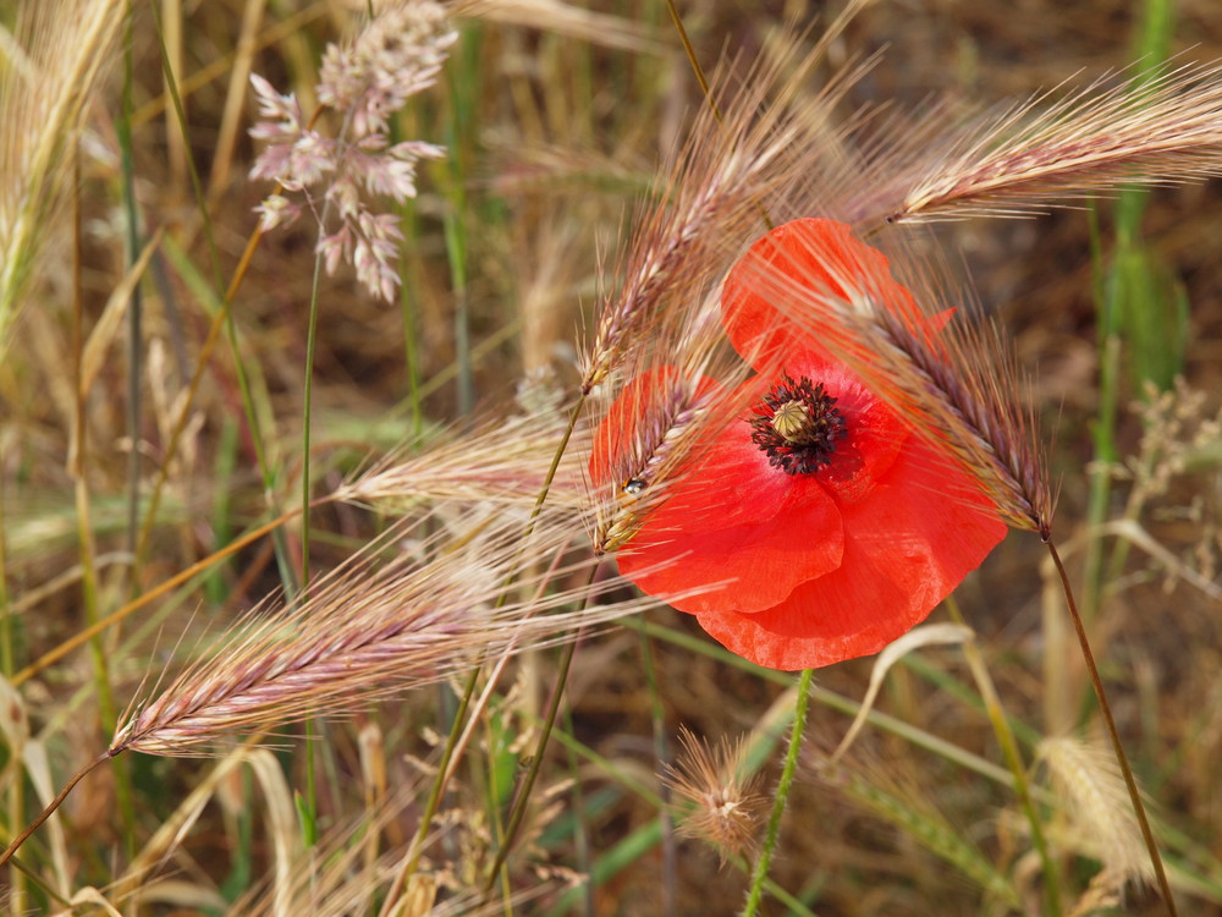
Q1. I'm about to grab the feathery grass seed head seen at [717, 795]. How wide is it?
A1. About 13 mm.

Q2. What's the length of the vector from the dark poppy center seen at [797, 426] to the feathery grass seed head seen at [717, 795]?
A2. About 59 mm.

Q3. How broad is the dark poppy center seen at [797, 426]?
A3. About 15 mm.

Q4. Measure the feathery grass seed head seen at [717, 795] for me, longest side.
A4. About 21 mm.

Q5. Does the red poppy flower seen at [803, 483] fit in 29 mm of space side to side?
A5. No.

